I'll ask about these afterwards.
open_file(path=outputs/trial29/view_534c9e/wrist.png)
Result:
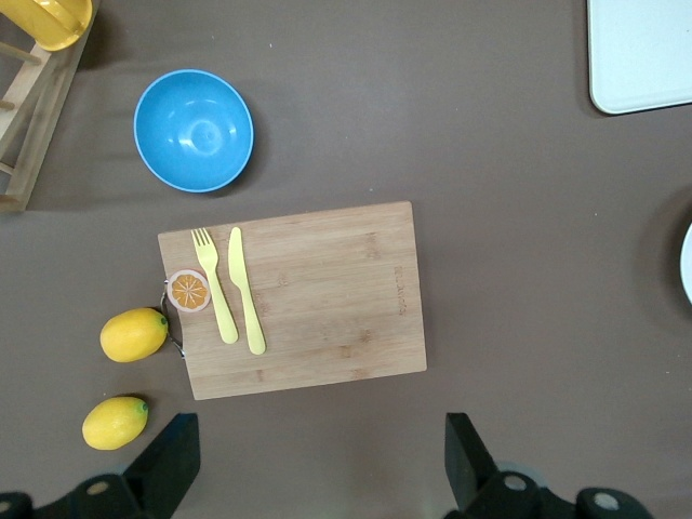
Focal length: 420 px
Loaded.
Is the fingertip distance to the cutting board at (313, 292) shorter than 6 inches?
no

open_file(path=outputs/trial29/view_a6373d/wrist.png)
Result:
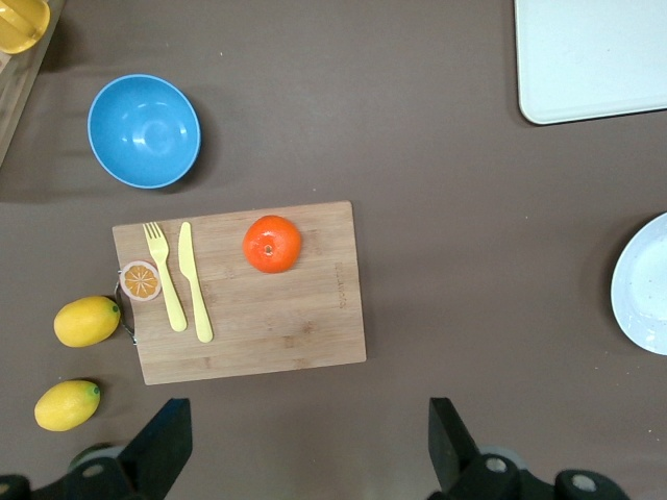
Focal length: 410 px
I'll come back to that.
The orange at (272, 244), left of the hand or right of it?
left

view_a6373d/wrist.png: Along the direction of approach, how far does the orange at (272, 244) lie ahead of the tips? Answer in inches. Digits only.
13.6

